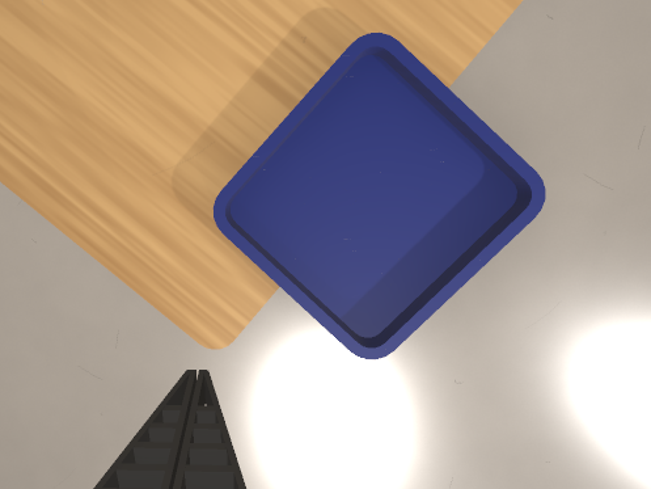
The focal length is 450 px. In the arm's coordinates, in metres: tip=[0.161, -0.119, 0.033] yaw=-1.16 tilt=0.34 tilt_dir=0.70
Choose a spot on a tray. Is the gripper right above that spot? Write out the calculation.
Tray: pixel (377, 197)
Spot straight below the gripper: (241, 303)
Error right in the image ≈ 0.066 m
Error up in the image ≈ 0.057 m
Image right, in the arm's axes = (cos(yaw), sin(yaw)) = (cos(-1.16), sin(-1.16)) = (0.399, -0.917)
Image up, in the arm's axes = (-sin(yaw), cos(yaw)) = (0.917, 0.399)
Move = error right * image right + error up * image up = 0.066 * (0.399, -0.917) + 0.057 * (0.917, 0.399) = (0.079, -0.038) m
Goal = tip + move = (0.161, -0.119) + (0.079, -0.038) = (0.240, -0.157) m
Length of the move = sqrt(0.079^2 + (-0.038)^2) = 0.088 m
Lined up (within 0.02 m)? 0.088 >= 0.02, so no
